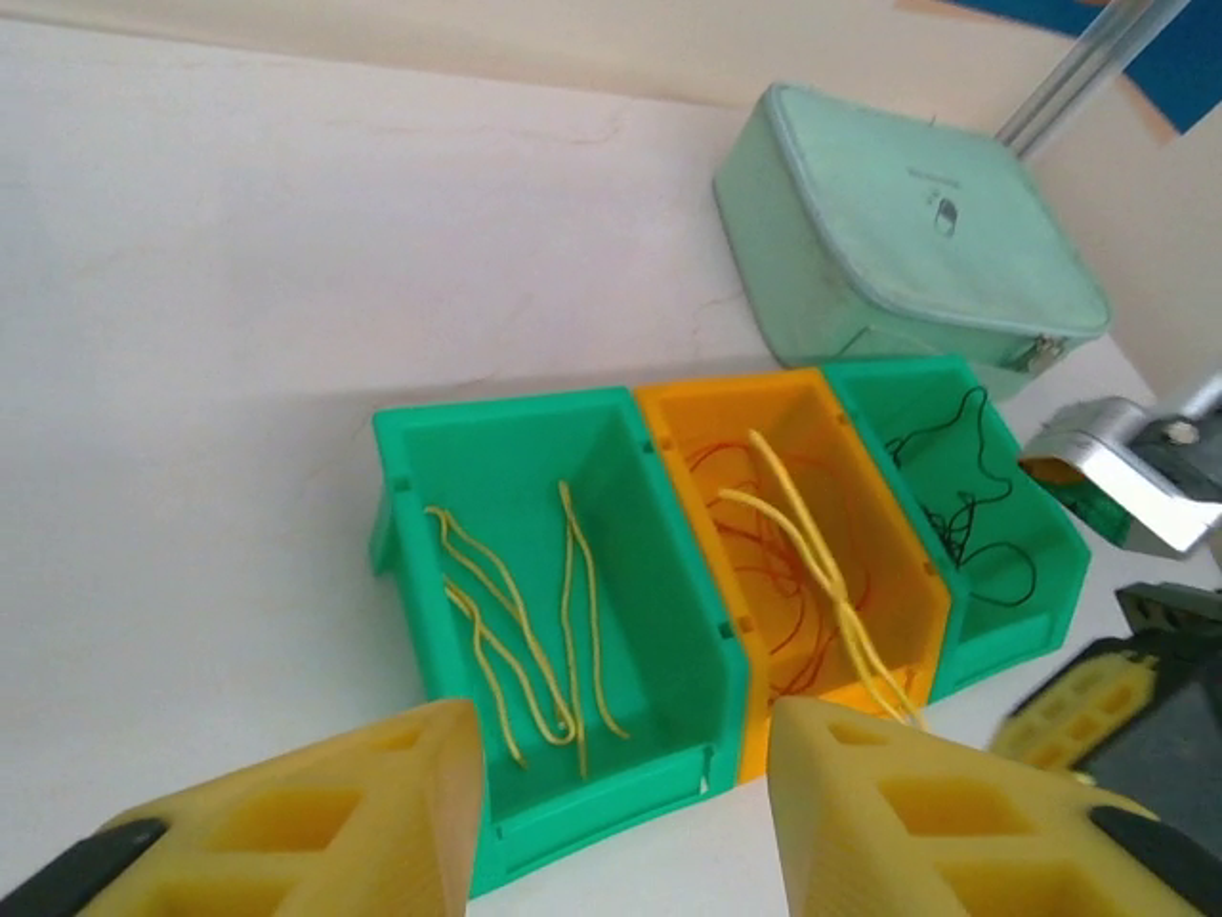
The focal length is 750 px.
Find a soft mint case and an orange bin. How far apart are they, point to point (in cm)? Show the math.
Soft mint case: at (898, 220), depth ≈ 51.2 cm
Orange bin: at (898, 535), depth ≈ 36.8 cm
Difference in the image plane ≈ 20.8 cm
Depth difference = 51.2 - 36.8 = 14.4 cm
Total distance = √(difference in the image plane² + depth difference²) = √(20.8² + 14.4²) = 25.3 cm
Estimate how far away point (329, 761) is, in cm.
7.4
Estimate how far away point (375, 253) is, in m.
0.443
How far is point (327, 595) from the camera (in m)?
0.331
